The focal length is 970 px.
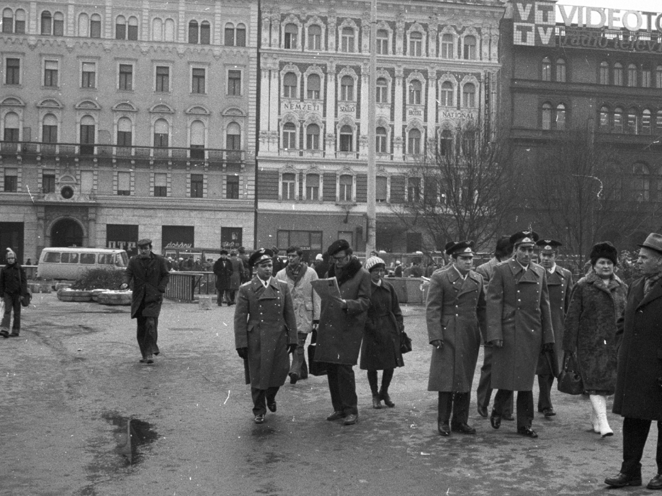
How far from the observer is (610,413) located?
10.2 metres

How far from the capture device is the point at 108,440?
8827 mm

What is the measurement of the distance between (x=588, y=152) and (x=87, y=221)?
2859cm

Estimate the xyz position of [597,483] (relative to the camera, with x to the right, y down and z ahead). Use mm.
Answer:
(1970, 1745, 7007)

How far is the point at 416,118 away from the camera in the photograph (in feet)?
190

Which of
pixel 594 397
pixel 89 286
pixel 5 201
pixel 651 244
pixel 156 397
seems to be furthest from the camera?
pixel 5 201

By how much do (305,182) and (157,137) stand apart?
906cm

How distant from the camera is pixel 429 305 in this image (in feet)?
29.8

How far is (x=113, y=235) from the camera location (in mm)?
56649

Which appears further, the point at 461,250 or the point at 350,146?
the point at 350,146

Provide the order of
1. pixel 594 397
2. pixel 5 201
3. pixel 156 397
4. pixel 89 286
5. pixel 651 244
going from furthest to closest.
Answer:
1. pixel 5 201
2. pixel 89 286
3. pixel 156 397
4. pixel 594 397
5. pixel 651 244

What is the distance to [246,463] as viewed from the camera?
7.83 m

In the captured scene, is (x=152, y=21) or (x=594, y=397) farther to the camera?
(x=152, y=21)

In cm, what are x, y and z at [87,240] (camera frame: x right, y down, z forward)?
(-1382, -40, 5604)

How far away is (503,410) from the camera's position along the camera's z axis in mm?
9282

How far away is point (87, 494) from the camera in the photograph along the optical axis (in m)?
6.85

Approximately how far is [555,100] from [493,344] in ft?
170

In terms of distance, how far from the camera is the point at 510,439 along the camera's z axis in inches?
344

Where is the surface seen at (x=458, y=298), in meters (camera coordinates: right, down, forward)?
(1.21, 0.48, 9.10)

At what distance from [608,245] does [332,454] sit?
3.28 m

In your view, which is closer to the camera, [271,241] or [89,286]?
[89,286]

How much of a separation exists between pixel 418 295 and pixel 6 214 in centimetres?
3264

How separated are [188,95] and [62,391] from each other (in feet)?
156
